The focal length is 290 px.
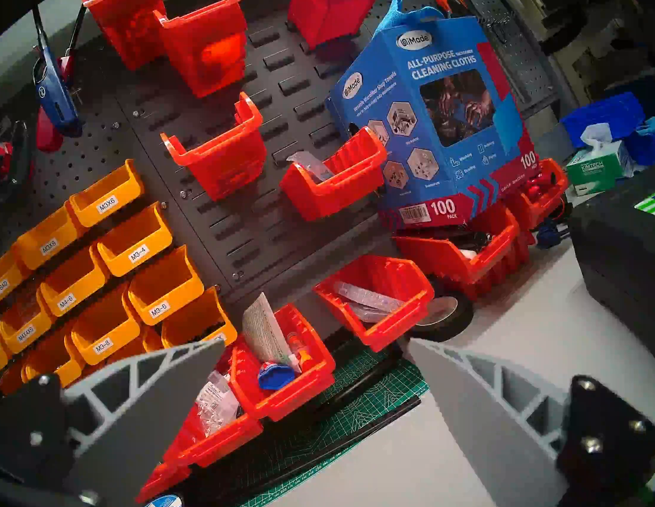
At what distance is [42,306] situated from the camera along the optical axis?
30.7 cm

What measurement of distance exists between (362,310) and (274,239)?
0.625 ft

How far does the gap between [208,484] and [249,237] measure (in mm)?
377

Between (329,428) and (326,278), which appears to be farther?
(326,278)

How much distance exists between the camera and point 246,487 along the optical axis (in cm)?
32.6

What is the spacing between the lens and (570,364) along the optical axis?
25.9cm

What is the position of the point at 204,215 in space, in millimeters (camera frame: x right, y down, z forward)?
(-191, -60, 437)

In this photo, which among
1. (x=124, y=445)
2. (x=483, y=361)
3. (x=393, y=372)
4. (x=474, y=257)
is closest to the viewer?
(x=124, y=445)

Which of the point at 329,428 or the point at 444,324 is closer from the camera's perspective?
the point at 329,428

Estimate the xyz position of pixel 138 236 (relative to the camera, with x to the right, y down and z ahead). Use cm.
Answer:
(-28.1, -2.7, 39.8)

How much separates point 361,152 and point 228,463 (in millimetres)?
485

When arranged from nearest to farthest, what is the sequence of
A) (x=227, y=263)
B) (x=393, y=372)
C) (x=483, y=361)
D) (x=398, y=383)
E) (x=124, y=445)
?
1. (x=124, y=445)
2. (x=483, y=361)
3. (x=398, y=383)
4. (x=393, y=372)
5. (x=227, y=263)

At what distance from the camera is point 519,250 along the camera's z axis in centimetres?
46.7

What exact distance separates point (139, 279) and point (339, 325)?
12.79 inches

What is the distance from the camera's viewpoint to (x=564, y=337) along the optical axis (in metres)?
0.296

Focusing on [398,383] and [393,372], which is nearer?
[398,383]

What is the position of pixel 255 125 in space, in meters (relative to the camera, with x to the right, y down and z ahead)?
(-0.076, -0.137, 0.301)

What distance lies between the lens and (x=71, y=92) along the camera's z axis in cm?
37.2

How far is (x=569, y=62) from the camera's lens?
0.771 metres

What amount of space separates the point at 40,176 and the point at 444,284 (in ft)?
2.321

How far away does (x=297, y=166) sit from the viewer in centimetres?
32.6

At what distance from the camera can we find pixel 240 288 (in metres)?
0.454

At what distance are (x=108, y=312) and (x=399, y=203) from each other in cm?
47.1
